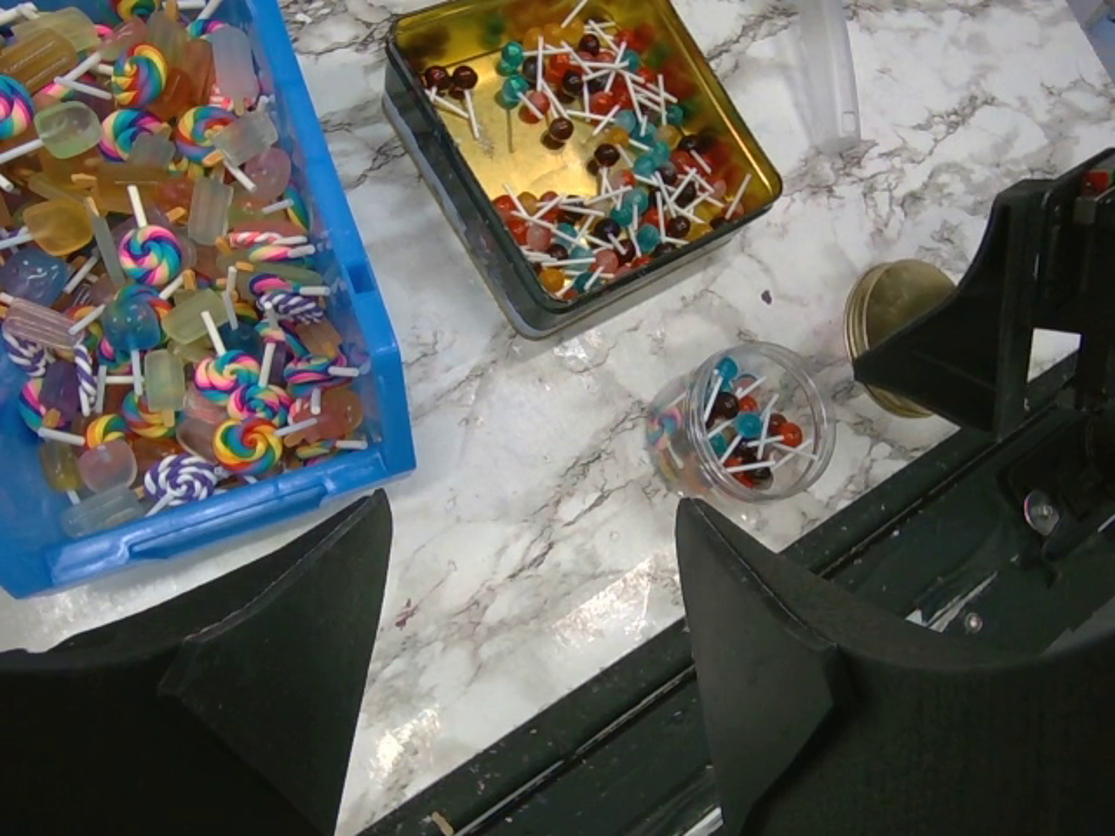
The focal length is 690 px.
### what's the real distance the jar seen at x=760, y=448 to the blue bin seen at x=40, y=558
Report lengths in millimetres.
320

